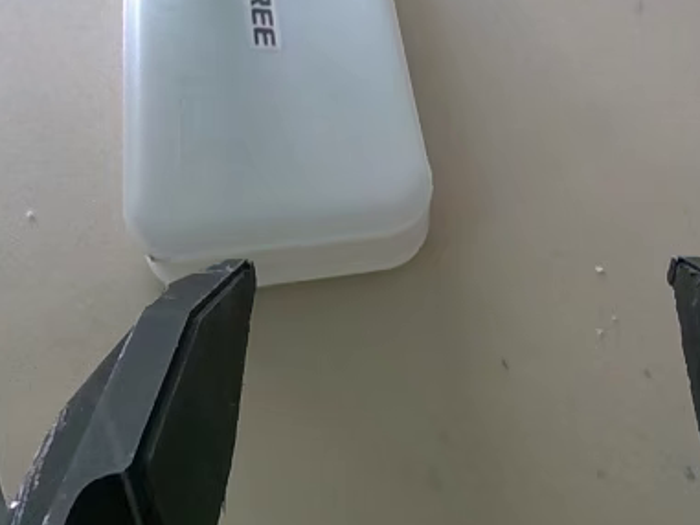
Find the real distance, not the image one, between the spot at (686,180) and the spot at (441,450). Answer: 12.5 centimeters
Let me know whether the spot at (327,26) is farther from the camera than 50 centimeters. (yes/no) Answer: no
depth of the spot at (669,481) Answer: 19.3 centimeters
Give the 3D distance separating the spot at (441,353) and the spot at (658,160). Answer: 10.5 centimeters
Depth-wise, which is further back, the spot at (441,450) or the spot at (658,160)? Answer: the spot at (658,160)
